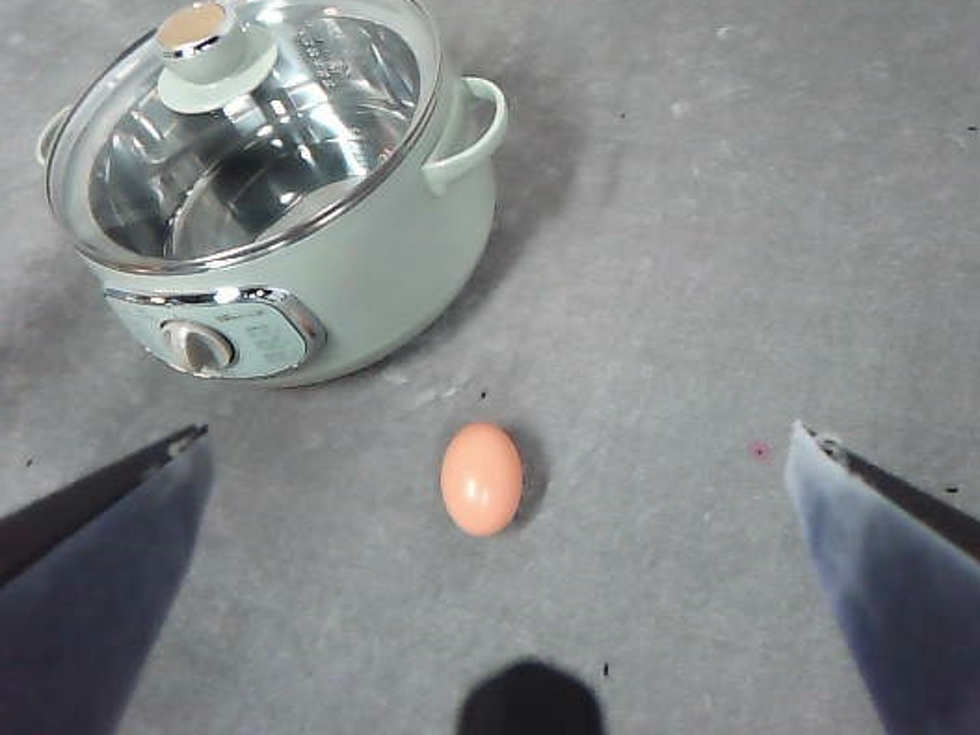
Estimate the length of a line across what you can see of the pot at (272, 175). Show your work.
Real span ≈ 22.9 cm
Opposite edges: (126, 327), (437, 39)
Span in the image = sqrt((437 - 126)^2 + (327 - 39)^2) = 424 px
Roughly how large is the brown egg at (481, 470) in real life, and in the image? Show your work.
Real span ≈ 5.7 cm
Opposite edges: (481, 423), (481, 534)
Span in the image = 534 - 423 = 111 px
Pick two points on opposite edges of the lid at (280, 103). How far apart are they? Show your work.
Real span ≈ 23.5 cm
Opposite edges: (58, 215), (432, 27)
Span in the image = sqrt((432 - 58)^2 + (215 - 27)^2) = 419 px
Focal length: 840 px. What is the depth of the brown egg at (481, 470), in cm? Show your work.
Depth = focal length * real span / span in the image = 840 * 5.7 / 111 = 43.1 cm
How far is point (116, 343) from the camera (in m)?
0.577
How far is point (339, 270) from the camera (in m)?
0.430
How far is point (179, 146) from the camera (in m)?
0.535
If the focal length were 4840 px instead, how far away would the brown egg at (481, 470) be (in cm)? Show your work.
Depth = focal length * real span / span in the image = 4840 * 5.7 / 111 = 248.5 cm
